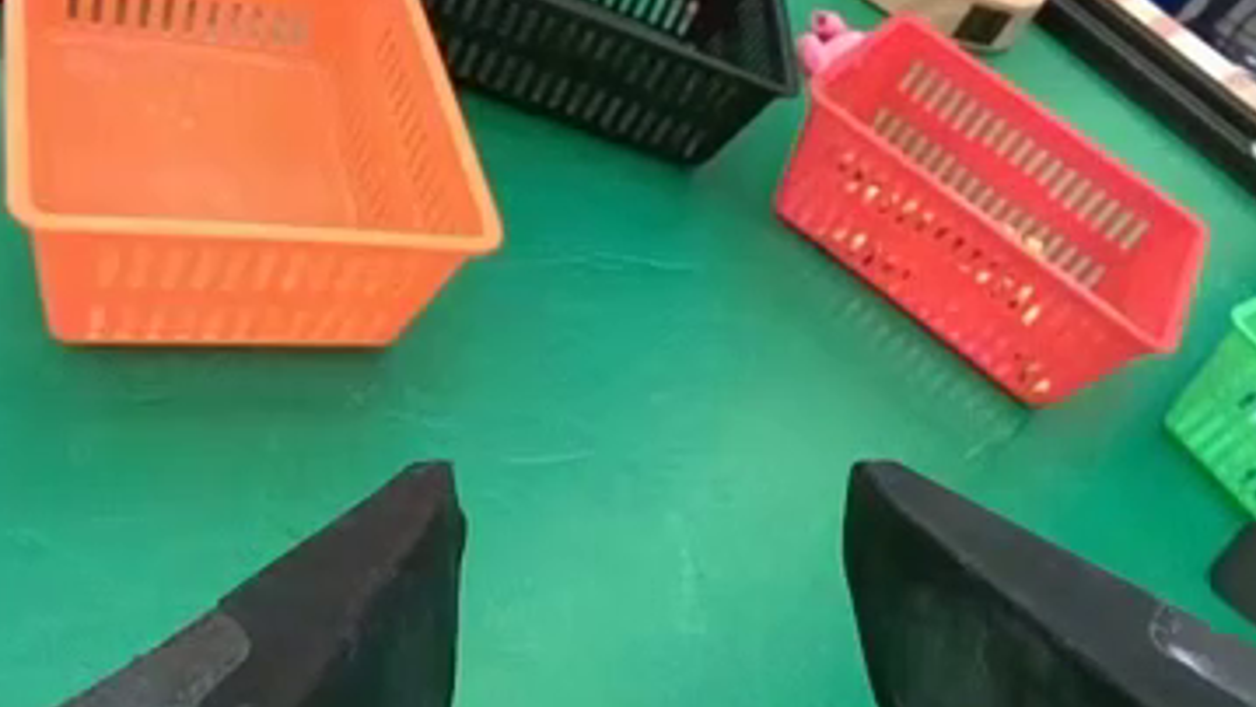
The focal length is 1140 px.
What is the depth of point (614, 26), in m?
0.39
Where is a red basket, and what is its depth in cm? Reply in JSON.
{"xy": [914, 225], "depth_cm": 41.2}
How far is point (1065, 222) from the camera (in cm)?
47.8
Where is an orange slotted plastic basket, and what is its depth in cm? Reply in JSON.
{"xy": [246, 176], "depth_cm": 35.1}
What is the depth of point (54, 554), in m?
0.26
